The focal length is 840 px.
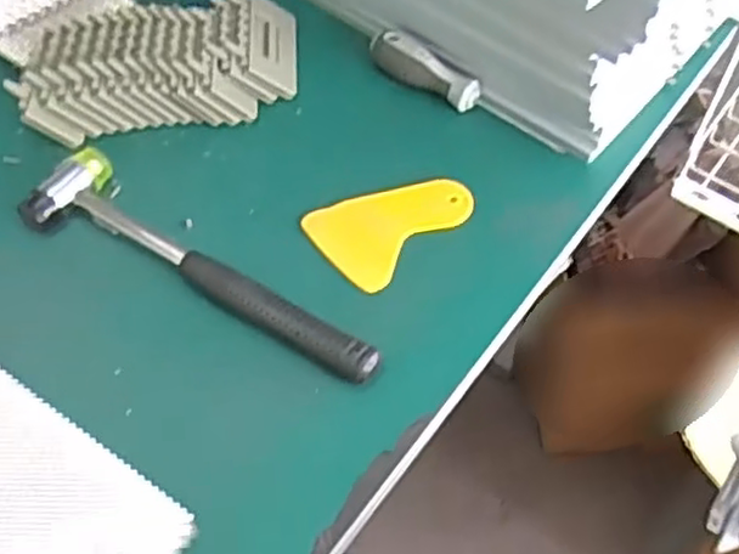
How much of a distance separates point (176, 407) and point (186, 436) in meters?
0.02

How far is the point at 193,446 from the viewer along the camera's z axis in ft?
1.47

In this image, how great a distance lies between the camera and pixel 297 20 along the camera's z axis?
0.62 metres

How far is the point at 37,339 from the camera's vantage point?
0.48 meters

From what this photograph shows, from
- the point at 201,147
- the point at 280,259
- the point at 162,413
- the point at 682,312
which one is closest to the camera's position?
the point at 162,413

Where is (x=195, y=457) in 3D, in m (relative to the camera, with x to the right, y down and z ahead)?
(-0.092, 0.095, 0.445)

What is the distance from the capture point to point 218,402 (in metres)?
0.47

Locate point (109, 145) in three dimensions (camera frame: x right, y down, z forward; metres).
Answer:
(-0.173, -0.088, 0.567)

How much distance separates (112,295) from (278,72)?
19.9 cm

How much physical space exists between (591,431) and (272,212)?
0.77m

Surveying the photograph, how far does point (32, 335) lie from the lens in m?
0.49

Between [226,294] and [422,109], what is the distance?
0.644 feet

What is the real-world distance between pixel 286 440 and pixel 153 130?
248mm

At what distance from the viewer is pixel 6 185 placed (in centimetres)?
55.0

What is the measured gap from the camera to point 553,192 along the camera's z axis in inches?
21.39

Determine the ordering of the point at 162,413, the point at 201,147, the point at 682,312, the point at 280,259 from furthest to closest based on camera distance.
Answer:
1. the point at 682,312
2. the point at 201,147
3. the point at 280,259
4. the point at 162,413

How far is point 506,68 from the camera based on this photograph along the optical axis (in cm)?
56.0

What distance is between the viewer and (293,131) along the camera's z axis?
57.8cm

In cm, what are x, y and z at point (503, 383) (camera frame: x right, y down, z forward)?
(19.8, 15.7, 122.5)

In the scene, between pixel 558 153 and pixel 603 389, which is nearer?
pixel 558 153

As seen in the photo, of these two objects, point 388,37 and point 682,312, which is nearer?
point 388,37

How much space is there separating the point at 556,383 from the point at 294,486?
2.636ft

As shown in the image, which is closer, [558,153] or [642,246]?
[558,153]
